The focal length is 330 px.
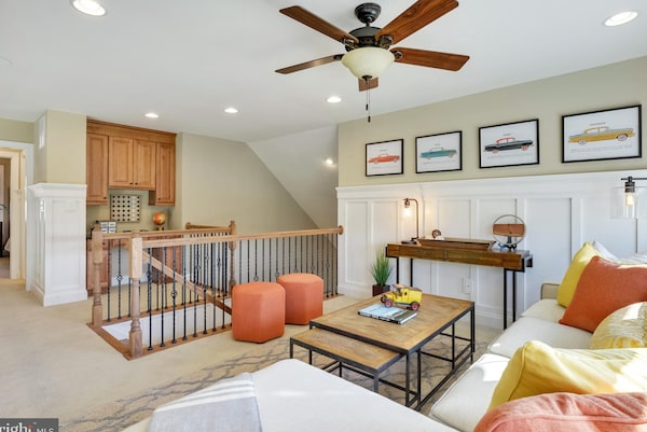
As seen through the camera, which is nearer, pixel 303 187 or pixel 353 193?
pixel 353 193

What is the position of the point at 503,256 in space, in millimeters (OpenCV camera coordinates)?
(1616, 367, 2959)

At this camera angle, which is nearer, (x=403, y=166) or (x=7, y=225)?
(x=403, y=166)

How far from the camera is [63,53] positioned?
8.45 feet

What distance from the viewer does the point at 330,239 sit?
7.29 metres

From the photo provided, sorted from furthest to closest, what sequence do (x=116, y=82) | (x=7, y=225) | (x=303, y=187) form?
(x=7, y=225), (x=303, y=187), (x=116, y=82)

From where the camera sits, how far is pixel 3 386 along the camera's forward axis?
228 centimetres

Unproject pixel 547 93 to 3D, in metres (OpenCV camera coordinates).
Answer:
(2.09, -1.15, 3.04)

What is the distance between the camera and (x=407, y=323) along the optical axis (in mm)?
2063

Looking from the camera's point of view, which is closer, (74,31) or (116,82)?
(74,31)

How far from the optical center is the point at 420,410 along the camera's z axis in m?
1.94

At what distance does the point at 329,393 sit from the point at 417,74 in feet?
8.96

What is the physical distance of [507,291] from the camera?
3.29 metres

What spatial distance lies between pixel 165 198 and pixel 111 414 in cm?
397

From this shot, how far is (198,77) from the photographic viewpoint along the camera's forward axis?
3068 mm

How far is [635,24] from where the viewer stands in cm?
214

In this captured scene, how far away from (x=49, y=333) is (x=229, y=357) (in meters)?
1.92

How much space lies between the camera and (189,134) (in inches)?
213

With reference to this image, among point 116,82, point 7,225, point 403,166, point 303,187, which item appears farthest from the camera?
point 7,225

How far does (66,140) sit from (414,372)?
470cm

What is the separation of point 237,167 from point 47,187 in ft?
9.04

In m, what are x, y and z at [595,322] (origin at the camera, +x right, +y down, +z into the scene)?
(1.48, 0.58, 1.79)

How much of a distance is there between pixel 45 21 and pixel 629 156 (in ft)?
14.4
